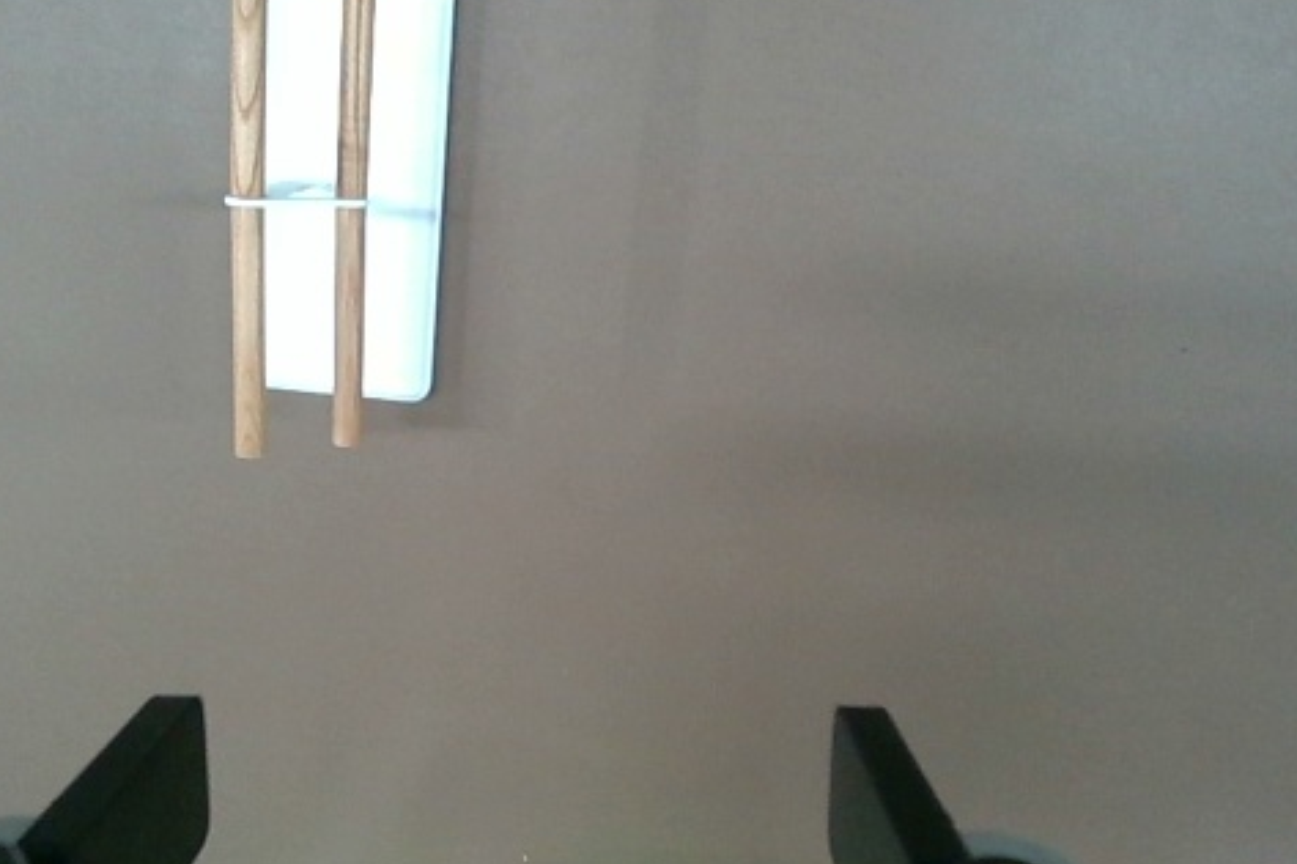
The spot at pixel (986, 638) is 0 mm above the table.
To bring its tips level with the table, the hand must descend 446 mm.
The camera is 592 mm above the table.
